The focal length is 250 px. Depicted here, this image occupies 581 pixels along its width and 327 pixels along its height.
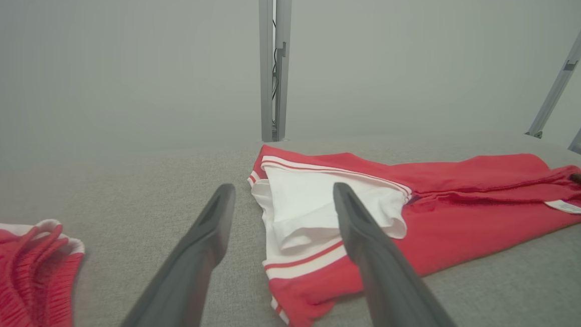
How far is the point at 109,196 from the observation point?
0.270 metres

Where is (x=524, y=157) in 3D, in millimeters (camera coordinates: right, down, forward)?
(338, -9, 344)

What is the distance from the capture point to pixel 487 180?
278 millimetres

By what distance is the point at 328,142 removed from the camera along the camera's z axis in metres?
0.438

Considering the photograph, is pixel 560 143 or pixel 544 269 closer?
pixel 544 269

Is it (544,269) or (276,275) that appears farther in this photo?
(544,269)

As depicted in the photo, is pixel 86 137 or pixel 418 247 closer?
pixel 418 247

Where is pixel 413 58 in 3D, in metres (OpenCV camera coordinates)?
(0.345, -0.293, 0.694)

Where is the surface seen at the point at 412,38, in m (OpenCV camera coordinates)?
(0.328, -0.336, 0.667)

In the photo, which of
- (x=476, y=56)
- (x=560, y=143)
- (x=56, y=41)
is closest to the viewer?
(x=56, y=41)

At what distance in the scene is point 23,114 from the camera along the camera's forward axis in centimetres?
54.0

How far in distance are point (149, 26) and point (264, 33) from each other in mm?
248

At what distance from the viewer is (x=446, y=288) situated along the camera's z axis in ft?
0.608

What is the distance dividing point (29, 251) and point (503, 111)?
1.181 meters

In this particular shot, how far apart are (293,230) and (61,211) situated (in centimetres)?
24.8

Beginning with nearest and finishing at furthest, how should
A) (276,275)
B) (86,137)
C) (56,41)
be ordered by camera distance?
(276,275), (56,41), (86,137)

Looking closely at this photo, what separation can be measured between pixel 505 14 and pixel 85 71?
1095mm

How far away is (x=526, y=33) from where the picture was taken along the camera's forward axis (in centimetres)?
71.7

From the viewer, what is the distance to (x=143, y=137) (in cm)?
63.2

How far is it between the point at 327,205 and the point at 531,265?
18.9cm

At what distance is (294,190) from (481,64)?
83.6 cm

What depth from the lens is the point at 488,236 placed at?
0.213 meters

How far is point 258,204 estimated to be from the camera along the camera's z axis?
0.262 m
